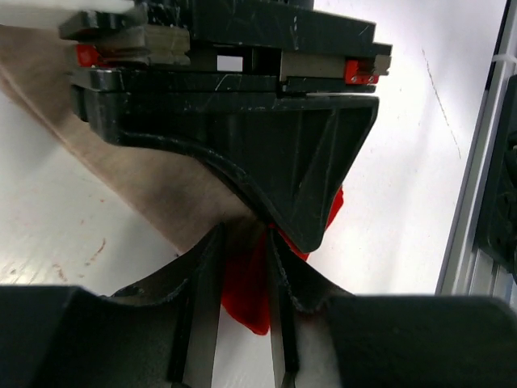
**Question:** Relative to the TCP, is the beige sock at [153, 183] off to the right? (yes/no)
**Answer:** no

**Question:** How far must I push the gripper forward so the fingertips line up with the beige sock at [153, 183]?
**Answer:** About 2.3 cm.

